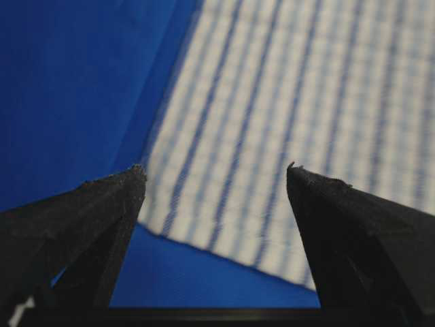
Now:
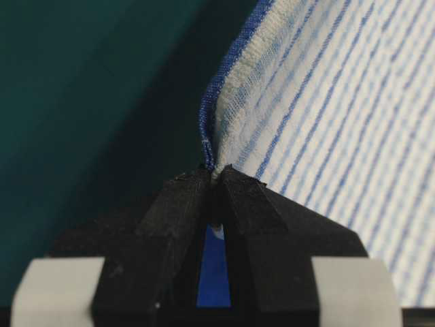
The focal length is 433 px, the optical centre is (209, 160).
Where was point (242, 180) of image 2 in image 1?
on the gripper
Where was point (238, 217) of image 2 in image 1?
on the gripper
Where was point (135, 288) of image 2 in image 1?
on the gripper
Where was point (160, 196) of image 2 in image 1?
on the gripper
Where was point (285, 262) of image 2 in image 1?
on the gripper
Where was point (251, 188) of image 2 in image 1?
on the gripper
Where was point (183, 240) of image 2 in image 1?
on the gripper
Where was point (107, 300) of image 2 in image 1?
on the gripper
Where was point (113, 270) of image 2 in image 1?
on the gripper
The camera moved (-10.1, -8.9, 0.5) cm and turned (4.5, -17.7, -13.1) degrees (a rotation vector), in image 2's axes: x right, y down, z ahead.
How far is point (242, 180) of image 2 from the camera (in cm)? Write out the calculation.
Match in image 1: it moves with the camera, so can't triangulate
Depth by eye ≈ 13.7 cm
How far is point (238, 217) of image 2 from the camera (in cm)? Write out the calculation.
Match in image 1: it moves with the camera, so can't triangulate
Depth by eye ≈ 10.6 cm
